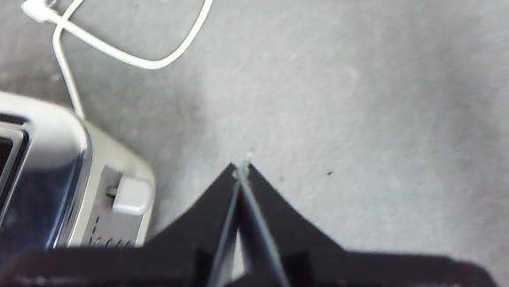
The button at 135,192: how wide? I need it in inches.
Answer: 1.1 in
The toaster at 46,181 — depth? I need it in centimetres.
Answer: 27.3 cm
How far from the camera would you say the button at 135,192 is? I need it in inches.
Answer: 12.1 in
